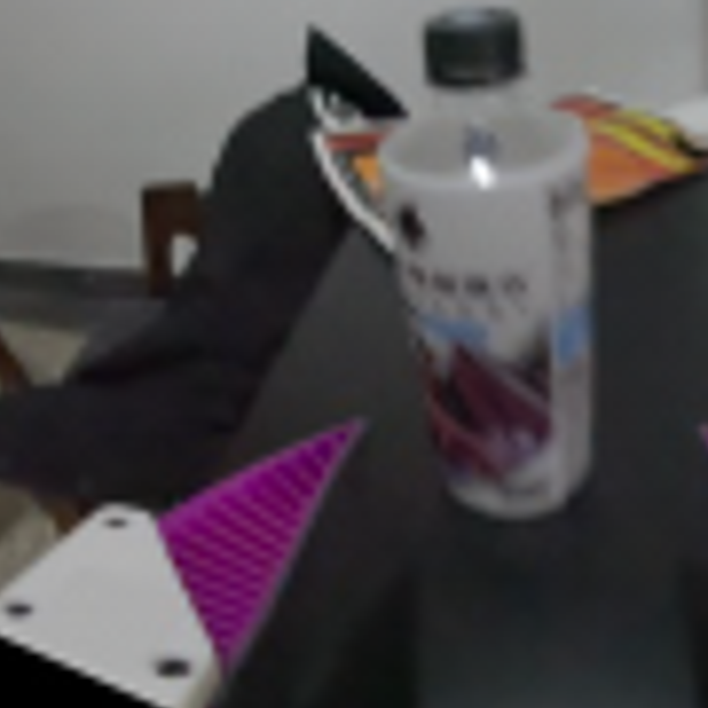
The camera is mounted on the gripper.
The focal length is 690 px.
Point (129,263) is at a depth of 1.93 meters.
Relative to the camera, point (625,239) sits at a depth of 0.41 meters.
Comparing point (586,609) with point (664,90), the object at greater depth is point (664,90).
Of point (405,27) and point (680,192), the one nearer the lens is point (680,192).
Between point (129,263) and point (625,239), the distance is 1.74 meters.
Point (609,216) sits 0.43 meters from the camera.
